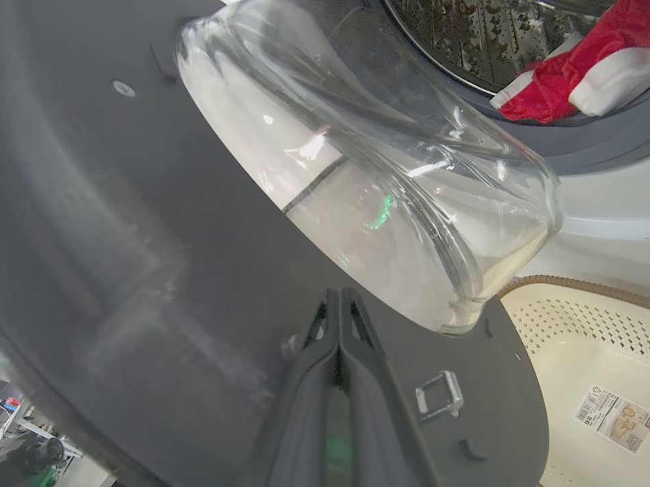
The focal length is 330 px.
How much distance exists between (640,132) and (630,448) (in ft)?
1.31

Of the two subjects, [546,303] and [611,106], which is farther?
[546,303]

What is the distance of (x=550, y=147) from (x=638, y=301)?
8.27 inches

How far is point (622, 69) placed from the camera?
0.920 feet

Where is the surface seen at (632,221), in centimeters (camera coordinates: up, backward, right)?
(2.2, -31.5, 29.8)

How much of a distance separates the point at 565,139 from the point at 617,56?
2.93 inches

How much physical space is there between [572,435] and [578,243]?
11.12 inches

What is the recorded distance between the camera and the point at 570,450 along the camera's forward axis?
429mm

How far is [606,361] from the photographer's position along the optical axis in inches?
18.11

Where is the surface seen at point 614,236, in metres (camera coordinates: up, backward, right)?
(0.008, -0.331, 0.295)

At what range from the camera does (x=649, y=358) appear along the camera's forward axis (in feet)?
1.37

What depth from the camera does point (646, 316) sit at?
36.4 cm

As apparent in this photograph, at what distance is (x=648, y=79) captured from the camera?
10.59 inches

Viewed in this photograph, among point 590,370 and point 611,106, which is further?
point 590,370

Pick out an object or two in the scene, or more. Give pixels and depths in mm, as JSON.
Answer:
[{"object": "cream basket", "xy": [639, 351], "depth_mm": 425}]

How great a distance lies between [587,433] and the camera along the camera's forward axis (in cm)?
42.6

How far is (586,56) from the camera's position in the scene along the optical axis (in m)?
0.30

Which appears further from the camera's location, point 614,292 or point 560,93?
point 614,292
